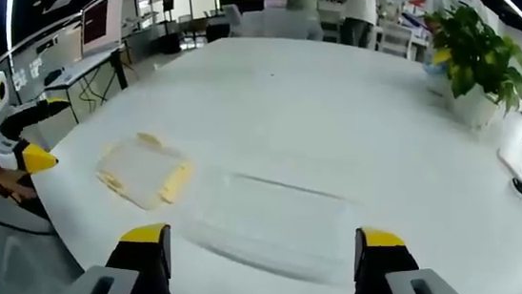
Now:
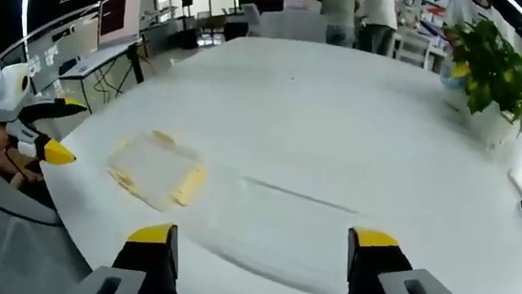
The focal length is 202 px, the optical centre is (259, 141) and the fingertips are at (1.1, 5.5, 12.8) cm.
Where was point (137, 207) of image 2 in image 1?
[126, 208]
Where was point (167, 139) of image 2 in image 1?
[152, 141]
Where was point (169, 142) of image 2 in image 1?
[154, 144]
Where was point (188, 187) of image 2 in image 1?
[173, 185]
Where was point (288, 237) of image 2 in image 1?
[277, 227]
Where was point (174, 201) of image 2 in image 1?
[161, 200]
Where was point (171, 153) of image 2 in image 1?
[157, 153]
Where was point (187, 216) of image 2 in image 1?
[174, 213]
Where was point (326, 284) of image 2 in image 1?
[321, 272]
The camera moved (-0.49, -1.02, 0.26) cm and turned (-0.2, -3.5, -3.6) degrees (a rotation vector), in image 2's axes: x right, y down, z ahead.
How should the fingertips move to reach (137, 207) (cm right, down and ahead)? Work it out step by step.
Same point in image 1: (126, 208)
Lens distortion: noticeable, but triangulation still works here
Corrected for the turn = (126, 208) rotated by (0.2, 3.5, 3.6) degrees = (139, 197)
Disparity in y = 197 - 207 = -10 px
Pixels from centre = 197 - 141 = 56 px
Depth = (focal length * move down - pixels from centre * move ahead) / disparity = (202 * (-1.02) - 56 * 0.26) / (-10) = (-206.04 - 14.56) / (-10) = -220.6 / (-10) = 22.1 cm
Right of the camera ≈ -16.1 cm
Down from the camera ≈ 8.7 cm
Offset = (right, down, depth) - fingertips = (-16.1, 8.7, 22.1) - (1.1, 5.5, 12.8) = (-17.2, 3.2, 9.3) cm
If I closed now, would that point be between the fingertips? no
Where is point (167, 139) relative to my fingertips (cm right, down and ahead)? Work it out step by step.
Same point in image 1: (152, 141)
Lens distortion: too large to triangulate
Estimated depth ≈ 31.9 cm
Right of the camera ≈ -15.7 cm
Down from the camera ≈ -0.3 cm
Offset = (right, down, depth) - fingertips = (-15.7, -0.3, 31.9) - (1.1, 5.5, 12.8) = (-16.8, -5.8, 19.1) cm
If I closed now, would that point be between the fingertips? no
